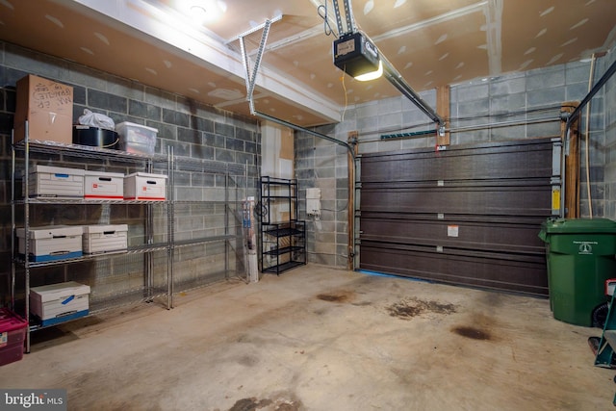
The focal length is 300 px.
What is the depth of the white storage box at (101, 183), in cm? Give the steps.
Opposite edges: (83, 186), (123, 186)
Actual span ~ 36.4 cm
Span in the image = 123 - 83 = 40 px
Depth = focal length * actual span / span in the image = 300 * 36.4 / 40 = 273.0 cm
